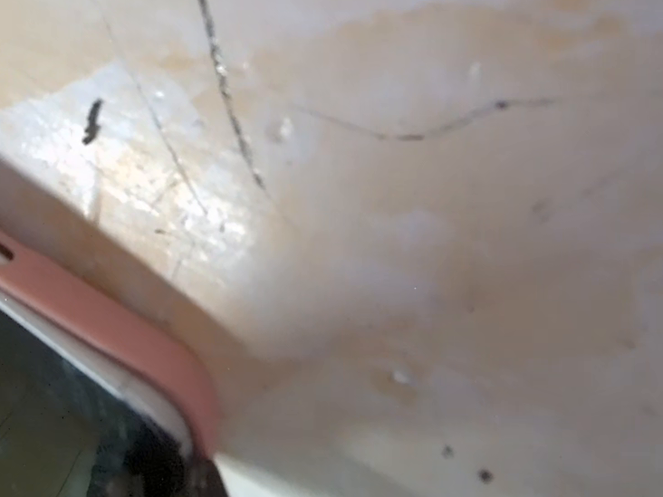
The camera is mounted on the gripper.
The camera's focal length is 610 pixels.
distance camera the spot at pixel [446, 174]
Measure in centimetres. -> 8.2 centimetres
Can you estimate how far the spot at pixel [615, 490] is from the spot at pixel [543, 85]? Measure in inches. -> 2.0 inches
